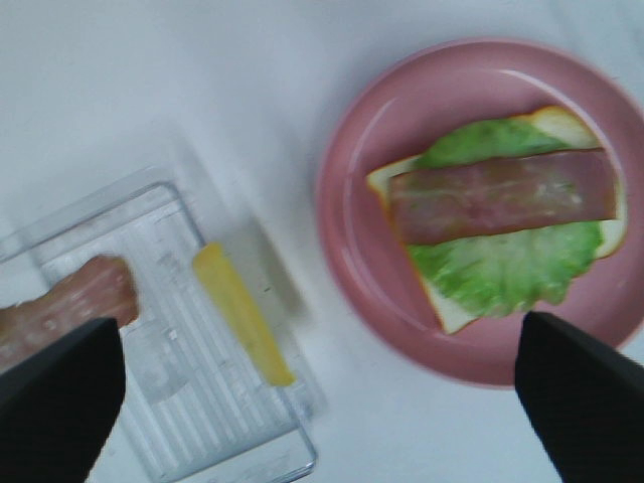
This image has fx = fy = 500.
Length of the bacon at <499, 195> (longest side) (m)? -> about 0.124m
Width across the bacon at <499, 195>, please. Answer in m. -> about 0.043m
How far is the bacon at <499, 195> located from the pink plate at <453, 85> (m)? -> about 0.077m
